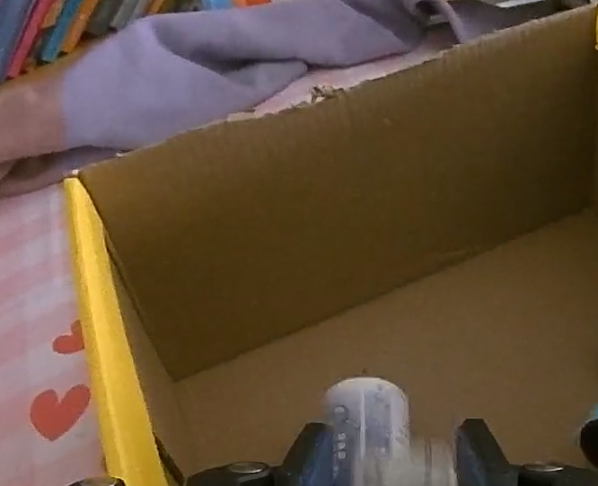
[request] The surface at x=549, y=288 closer than 0.49 m to the lens?
[reply] Yes.
[request] How distant is the surface at x=39, y=423 from the surface at x=122, y=315 in m?
[reply] Around 0.138 m, point to point.
[request] Looking at this photo, what's the depth of the surface at x=328, y=61 in m?
[reply] Looks like 0.532 m.
[request] please estimate depth for the surface at x=189, y=182
Answer in m.
[reply] I'd say 0.254 m.
